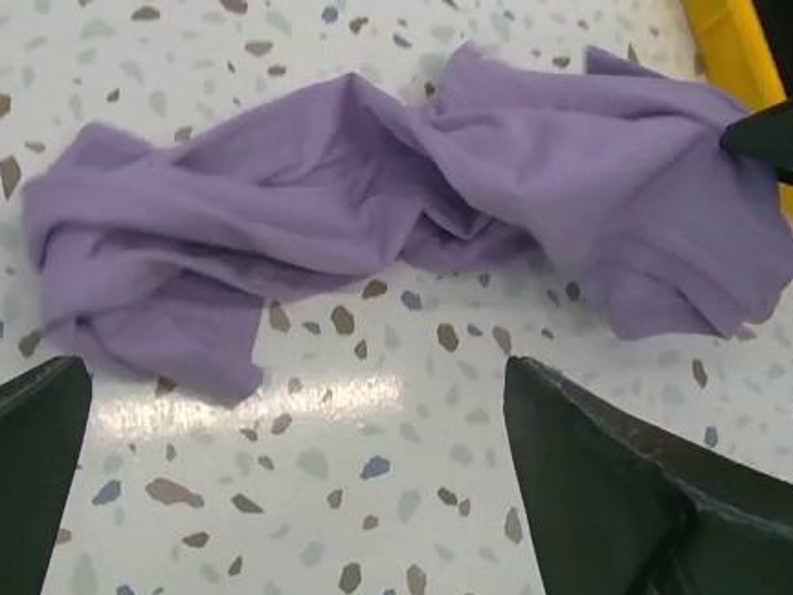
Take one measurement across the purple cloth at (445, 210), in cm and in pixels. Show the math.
Physical size ≈ 38.9 cm
Edges: (36, 263), (766, 169)
Apparent size = √((766 − 36)² + (263 − 169)²) = 736 px
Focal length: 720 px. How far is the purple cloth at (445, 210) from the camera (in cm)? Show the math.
Depth = focal length × physical size ÷ apparent size = 720 × 38.9 ÷ 736 = 38.1 cm
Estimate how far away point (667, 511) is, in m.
0.080
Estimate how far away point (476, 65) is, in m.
0.490
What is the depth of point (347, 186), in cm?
44.9
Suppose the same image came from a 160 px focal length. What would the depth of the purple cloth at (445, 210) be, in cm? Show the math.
Depth = focal length × physical size ÷ apparent size = 160 × 38.9 ÷ 736 = 8.5 cm
